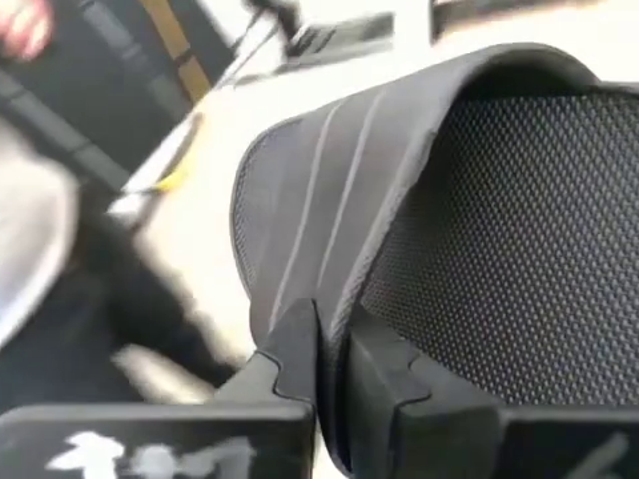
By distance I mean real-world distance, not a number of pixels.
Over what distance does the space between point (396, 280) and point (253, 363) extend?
83mm

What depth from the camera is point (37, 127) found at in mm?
1939

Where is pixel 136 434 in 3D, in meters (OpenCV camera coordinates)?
(-0.015, 0.016, 0.033)

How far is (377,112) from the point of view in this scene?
0.355ft

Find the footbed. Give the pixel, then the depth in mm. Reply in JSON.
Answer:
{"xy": [545, 200], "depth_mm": 130}

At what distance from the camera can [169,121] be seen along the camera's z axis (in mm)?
2484

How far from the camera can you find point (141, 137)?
2377 millimetres

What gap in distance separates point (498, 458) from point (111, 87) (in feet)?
8.267

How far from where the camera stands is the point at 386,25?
2.338 ft

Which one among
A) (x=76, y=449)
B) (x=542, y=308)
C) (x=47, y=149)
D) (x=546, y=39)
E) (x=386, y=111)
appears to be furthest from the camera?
(x=47, y=149)

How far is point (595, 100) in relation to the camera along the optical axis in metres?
0.120

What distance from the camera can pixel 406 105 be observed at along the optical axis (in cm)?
9.9

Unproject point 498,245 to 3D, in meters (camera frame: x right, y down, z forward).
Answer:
(0.054, 0.002, 0.136)

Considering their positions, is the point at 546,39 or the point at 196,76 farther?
the point at 196,76

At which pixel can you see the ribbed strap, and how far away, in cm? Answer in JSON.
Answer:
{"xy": [305, 288], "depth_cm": 10.9}

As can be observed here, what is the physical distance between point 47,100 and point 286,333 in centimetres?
236.0

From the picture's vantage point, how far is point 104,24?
6.636ft

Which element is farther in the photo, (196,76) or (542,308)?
(196,76)
